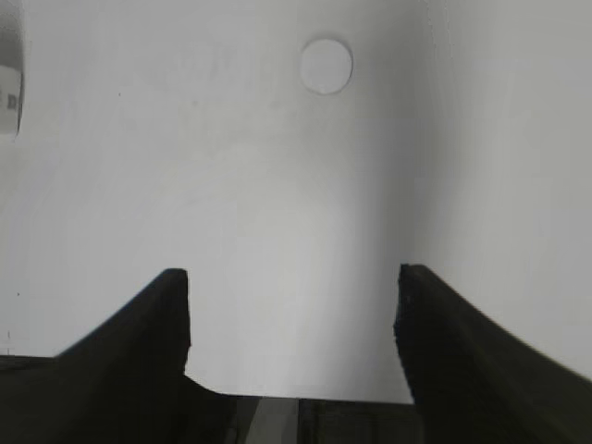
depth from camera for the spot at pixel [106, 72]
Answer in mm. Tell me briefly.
358 millimeters or so.
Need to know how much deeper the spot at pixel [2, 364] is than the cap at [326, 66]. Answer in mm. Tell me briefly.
Estimated 61 millimeters.
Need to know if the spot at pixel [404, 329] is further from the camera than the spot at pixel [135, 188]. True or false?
False
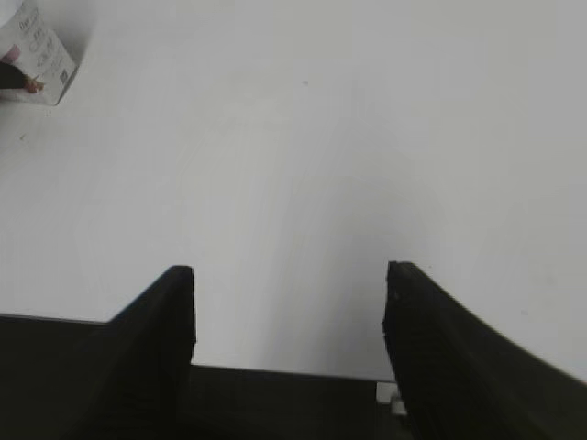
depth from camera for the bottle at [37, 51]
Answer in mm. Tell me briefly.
375 millimeters or so.
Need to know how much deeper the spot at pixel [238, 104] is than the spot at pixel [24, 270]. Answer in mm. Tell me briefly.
Estimated 70 millimeters.
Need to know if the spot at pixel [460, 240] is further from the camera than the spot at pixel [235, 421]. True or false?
True
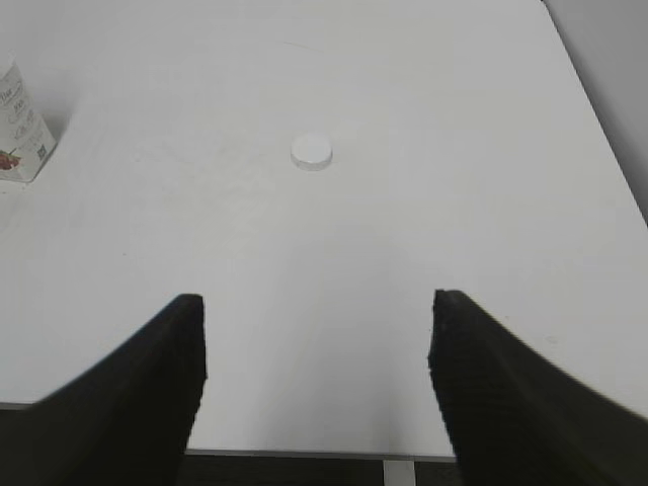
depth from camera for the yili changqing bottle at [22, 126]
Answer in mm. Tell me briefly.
408 millimeters or so.
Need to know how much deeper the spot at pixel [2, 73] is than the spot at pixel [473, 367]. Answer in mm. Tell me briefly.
Estimated 286 millimeters.
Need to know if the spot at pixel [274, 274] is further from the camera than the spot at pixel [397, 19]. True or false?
False
